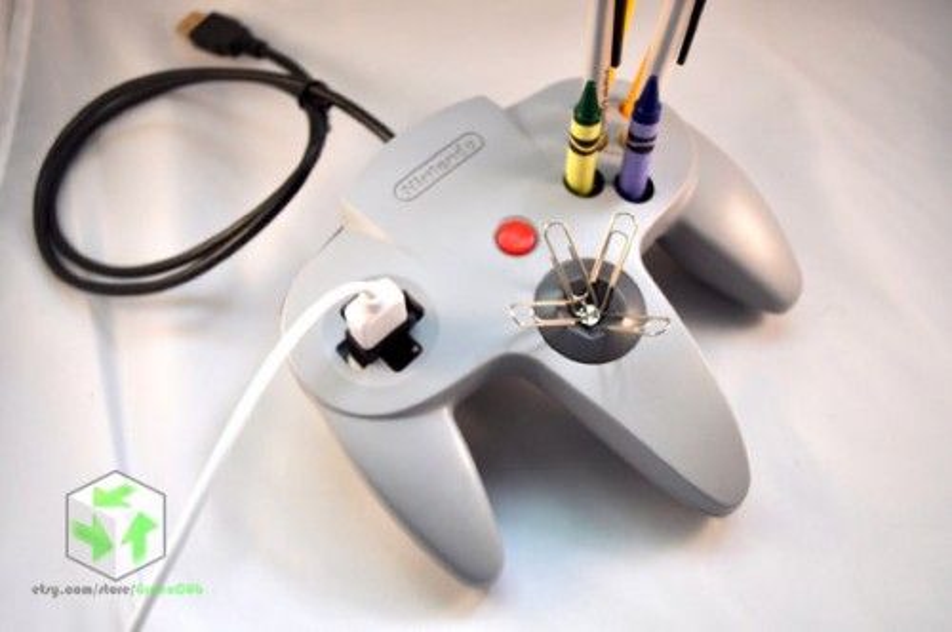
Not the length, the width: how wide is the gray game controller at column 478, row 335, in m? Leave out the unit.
0.147
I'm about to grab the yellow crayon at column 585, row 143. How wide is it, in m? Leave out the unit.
0.009
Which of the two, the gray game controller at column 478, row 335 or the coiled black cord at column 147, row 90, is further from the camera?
coiled black cord
